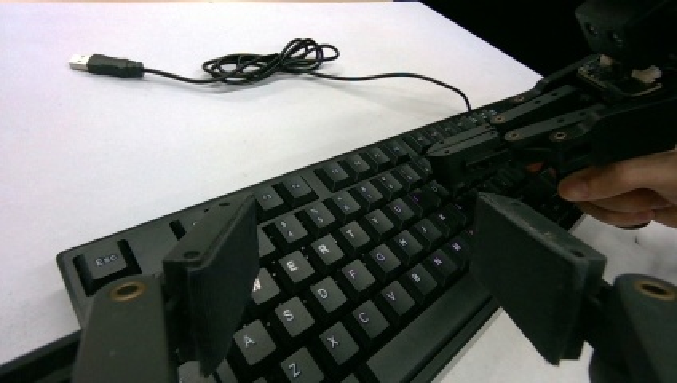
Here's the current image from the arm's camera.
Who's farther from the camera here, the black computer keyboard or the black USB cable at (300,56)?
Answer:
The black USB cable
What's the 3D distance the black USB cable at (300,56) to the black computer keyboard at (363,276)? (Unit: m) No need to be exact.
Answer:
0.24 metres
